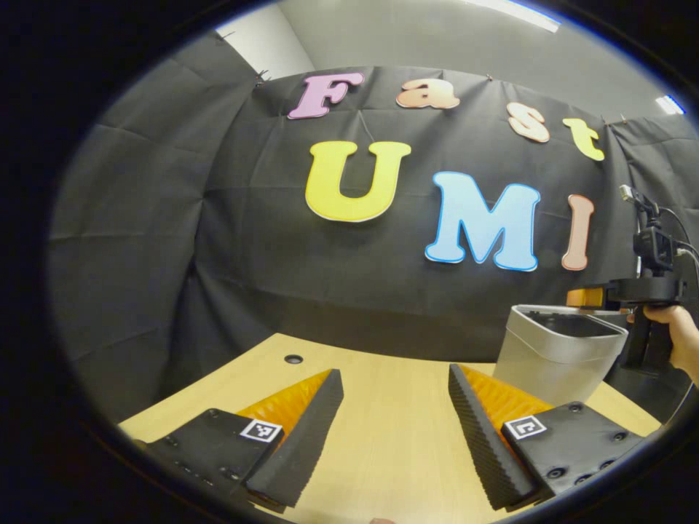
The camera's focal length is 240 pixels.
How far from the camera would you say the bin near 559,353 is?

~21 cm

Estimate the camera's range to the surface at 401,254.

~70 cm

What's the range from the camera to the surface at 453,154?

~66 cm

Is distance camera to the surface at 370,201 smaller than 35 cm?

no

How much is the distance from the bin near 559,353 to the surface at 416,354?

~53 cm

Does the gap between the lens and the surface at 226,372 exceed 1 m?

no

